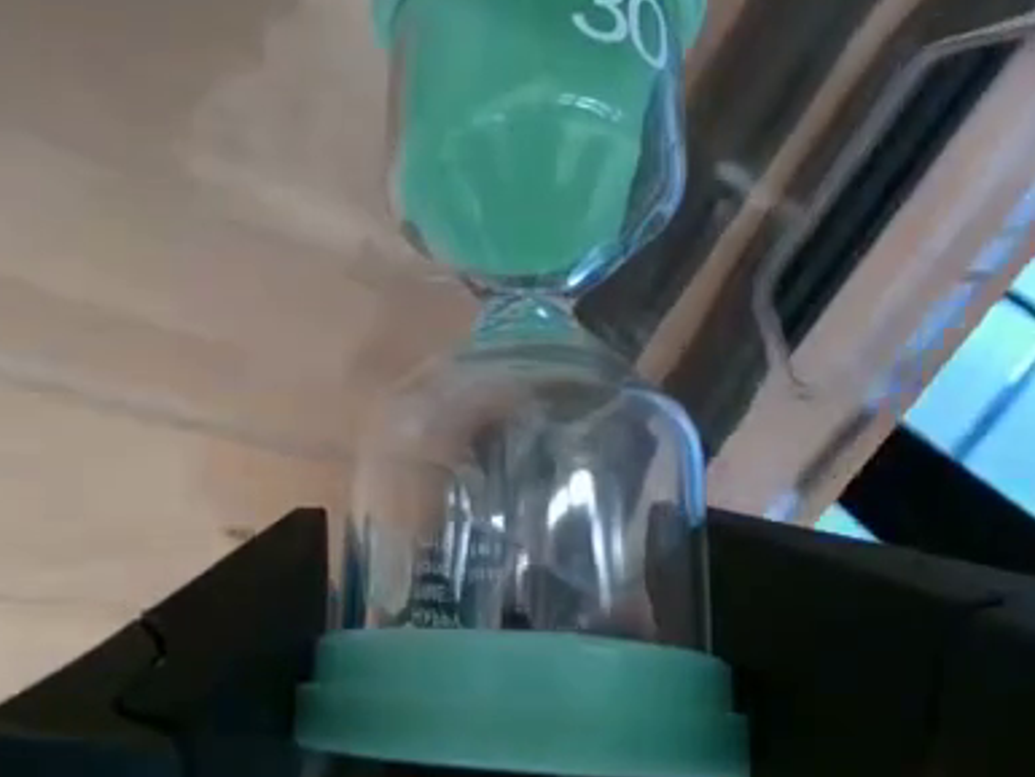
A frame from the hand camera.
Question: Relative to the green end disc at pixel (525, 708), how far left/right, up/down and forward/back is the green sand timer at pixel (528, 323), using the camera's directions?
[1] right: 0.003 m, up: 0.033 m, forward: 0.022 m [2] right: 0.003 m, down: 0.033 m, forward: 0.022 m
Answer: 1

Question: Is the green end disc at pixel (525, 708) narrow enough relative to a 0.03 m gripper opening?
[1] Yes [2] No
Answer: 1

